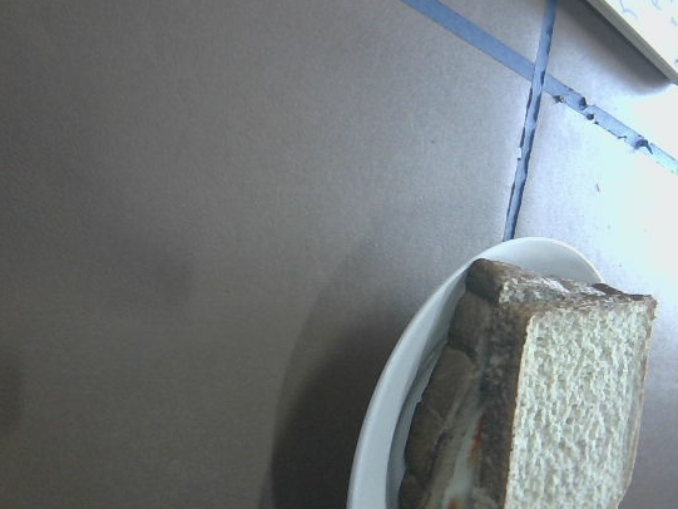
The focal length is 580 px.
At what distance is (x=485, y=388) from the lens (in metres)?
0.231

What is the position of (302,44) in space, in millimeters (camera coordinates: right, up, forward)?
(-14, 82, 225)

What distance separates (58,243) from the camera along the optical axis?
179 millimetres

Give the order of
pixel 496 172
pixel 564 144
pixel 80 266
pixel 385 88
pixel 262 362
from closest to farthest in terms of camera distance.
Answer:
1. pixel 80 266
2. pixel 262 362
3. pixel 385 88
4. pixel 496 172
5. pixel 564 144

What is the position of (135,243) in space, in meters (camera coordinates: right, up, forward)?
(-0.067, 0.004, 0.193)

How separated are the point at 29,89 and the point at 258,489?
163mm

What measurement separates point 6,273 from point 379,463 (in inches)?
5.72

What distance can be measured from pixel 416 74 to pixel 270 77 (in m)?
0.077

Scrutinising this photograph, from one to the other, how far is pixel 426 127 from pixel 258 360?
13.0 cm

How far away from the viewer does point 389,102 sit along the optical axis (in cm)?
25.4

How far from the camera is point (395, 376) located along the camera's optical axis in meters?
0.222

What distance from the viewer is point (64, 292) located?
0.181 m

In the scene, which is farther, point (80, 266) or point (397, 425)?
point (397, 425)

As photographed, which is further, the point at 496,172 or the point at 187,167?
the point at 496,172

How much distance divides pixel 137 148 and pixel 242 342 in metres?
0.080

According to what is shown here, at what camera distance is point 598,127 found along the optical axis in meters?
0.358

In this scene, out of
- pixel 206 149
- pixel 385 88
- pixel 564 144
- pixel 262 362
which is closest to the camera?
pixel 206 149

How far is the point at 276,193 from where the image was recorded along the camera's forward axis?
0.223 m

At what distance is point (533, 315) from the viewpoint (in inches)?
8.70

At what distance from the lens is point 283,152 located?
0.224 m

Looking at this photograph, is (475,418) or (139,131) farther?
(475,418)

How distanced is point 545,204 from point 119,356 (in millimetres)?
243

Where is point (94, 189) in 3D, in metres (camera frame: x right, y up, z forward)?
(-0.077, 0.020, 0.184)
